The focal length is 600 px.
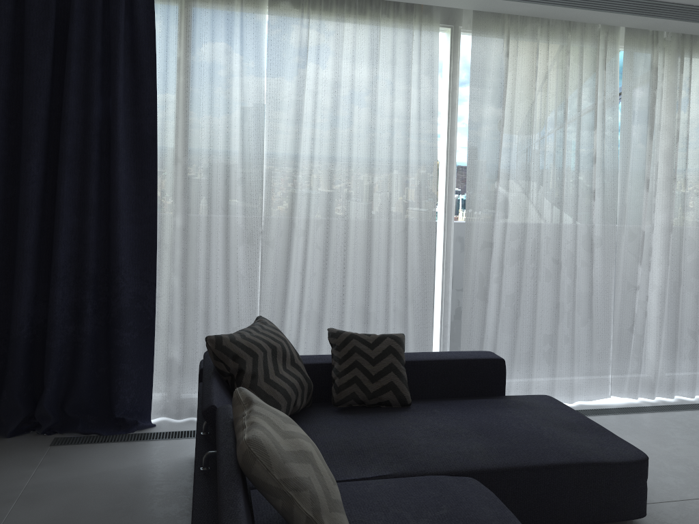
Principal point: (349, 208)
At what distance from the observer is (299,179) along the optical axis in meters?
3.68

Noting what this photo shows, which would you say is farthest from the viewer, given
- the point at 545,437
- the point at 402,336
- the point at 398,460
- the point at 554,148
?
the point at 554,148

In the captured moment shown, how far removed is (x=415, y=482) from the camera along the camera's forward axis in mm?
2224

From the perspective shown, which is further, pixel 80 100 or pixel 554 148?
pixel 554 148

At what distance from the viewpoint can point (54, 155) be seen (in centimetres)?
334

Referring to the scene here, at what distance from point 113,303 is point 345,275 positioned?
1345 millimetres

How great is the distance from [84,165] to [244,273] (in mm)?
1081

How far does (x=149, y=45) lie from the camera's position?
3.39m

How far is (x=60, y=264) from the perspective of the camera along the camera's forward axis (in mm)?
3268

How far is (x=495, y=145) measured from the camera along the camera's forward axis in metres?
3.86

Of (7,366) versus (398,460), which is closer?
(398,460)

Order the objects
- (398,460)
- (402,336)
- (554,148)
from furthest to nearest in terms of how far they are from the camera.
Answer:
(554,148) → (402,336) → (398,460)

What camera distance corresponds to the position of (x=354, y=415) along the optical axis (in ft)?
9.25

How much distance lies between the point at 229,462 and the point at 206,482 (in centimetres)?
30

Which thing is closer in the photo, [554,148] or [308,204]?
[308,204]

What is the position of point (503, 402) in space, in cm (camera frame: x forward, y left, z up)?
(309, -79, -100)

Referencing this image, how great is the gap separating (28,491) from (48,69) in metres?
2.10

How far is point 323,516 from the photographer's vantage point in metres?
1.66

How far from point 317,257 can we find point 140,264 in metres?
1.03

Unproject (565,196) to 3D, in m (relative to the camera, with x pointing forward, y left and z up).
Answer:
(4.07, -1.46, 0.08)

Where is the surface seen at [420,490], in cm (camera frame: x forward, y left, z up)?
(214, -25, -101)

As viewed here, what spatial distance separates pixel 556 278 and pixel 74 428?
3.05 meters

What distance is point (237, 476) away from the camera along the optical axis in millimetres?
1572
